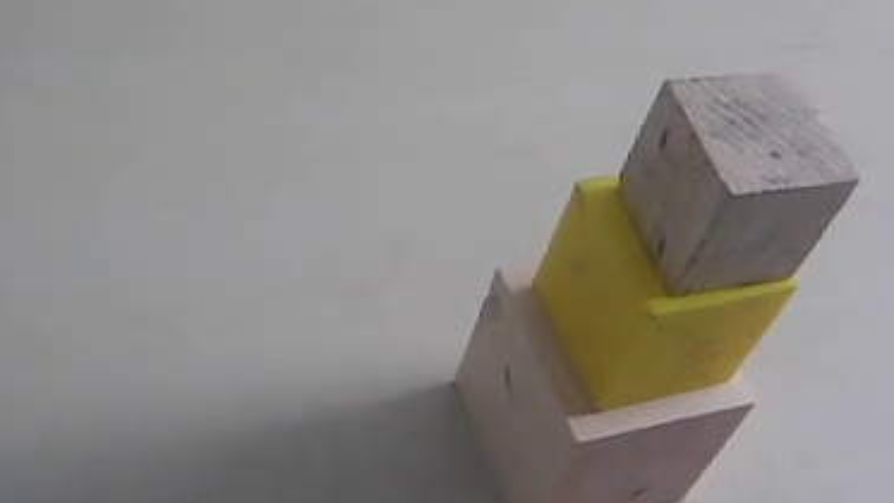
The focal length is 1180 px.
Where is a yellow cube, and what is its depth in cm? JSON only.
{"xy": [641, 343], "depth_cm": 39.4}
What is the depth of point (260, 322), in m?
0.506
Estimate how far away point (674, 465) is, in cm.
46.7
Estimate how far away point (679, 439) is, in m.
0.447
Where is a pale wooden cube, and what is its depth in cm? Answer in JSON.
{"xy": [737, 180], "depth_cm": 35.0}
